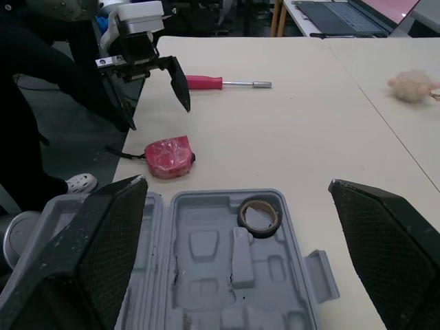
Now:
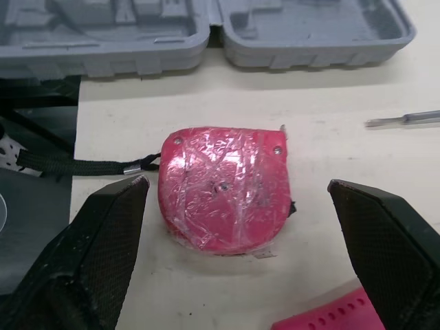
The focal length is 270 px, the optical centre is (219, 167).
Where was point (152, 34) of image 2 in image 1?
out of view
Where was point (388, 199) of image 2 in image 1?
on the gripper
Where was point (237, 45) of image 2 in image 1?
out of view
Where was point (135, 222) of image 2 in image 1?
on the gripper
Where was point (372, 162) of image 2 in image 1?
out of view
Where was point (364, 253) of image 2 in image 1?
on the gripper
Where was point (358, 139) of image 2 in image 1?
out of view
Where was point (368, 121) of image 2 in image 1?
out of view
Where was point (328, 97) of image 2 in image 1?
out of view
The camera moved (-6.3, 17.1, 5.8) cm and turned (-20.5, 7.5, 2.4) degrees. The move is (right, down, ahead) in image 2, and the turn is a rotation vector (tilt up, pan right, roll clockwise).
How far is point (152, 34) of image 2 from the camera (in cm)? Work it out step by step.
In image 1: out of view, so can't triangulate
Depth ≈ 15.6 cm
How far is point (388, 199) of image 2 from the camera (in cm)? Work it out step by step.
In image 1: it moves with the camera, so can't triangulate
Depth ≈ 7.2 cm
